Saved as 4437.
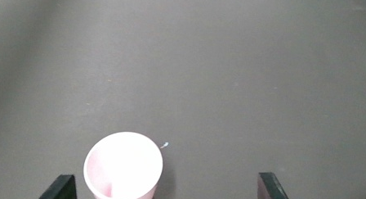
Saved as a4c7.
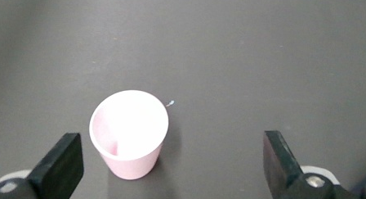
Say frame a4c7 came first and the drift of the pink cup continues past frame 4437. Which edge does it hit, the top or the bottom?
the bottom

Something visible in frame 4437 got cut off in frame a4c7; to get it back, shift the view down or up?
up

